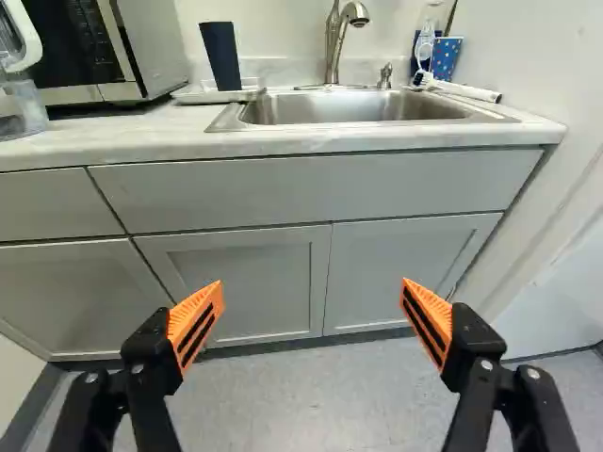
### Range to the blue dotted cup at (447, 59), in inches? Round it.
Approx. 29 in.

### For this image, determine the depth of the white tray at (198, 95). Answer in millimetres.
Approx. 568 mm.

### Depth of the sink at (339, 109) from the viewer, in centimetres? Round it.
Approx. 77 cm.

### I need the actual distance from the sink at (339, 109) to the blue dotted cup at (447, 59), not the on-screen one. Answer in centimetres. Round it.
Approx. 39 cm.

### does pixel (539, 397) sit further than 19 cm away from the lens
No.

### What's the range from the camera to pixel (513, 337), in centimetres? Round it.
Approx. 75 cm.

